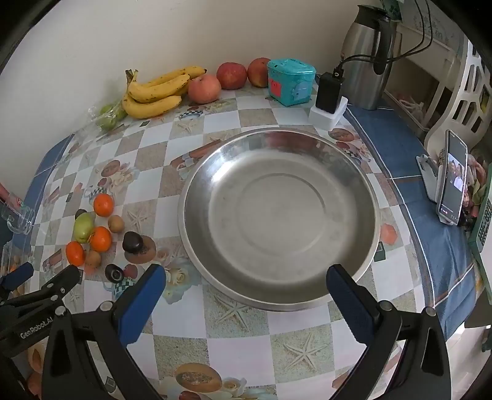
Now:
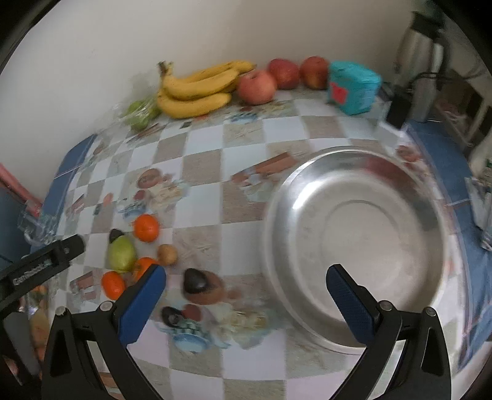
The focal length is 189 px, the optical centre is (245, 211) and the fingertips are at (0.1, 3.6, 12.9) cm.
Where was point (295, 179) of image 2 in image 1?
[214, 156]
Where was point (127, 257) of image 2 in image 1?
[86, 227]
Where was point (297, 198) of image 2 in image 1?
[216, 172]
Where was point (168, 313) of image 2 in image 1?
[111, 269]
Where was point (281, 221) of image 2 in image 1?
[198, 191]
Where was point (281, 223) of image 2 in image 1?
[199, 194]
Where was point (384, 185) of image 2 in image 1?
[308, 160]
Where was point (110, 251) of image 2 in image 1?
[74, 226]
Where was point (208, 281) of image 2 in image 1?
[143, 243]
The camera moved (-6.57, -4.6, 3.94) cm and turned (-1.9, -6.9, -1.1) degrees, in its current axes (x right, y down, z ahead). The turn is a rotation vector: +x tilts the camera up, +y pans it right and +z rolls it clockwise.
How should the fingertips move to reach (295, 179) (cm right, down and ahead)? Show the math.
In image 1: (214, 156)
Lens distortion: small
With the camera's turn undone = (214, 156) rotated by (1.9, 6.9, 1.1) degrees = (238, 149)
Parallax in x = 238 - 295 = -57 px
Pixels from centre = 238 - 245 = -7 px
Depth = (focal length · move right - pixels from centre · move ahead) / parallax = (189 · (-6.57) - (-7) · 3.94) / (-57) = (-1241.73 - (-27.58)) / (-57) = -1214.15 / (-57) = 21.3 cm
Right of the camera ≈ 5.8 cm
Down from the camera ≈ -3.7 cm
Offset = (right, down, depth) - fingertips = (5.8, -3.7, 21.3) - (0.1, 3.6, 12.9) = (5.7, -7.3, 8.4) cm
Between the fingers? no
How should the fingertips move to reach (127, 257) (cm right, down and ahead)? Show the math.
In image 1: (86, 227)
Lens distortion: too large to triangulate
Estimated depth ≈ 20.5 cm
Right of the camera ≈ -15.2 cm
Down from the camera ≈ 5.9 cm
Offset = (right, down, depth) - fingertips = (-15.2, 5.9, 20.5) - (0.1, 3.6, 12.9) = (-15.3, 2.3, 7.6) cm
Between the fingers? no
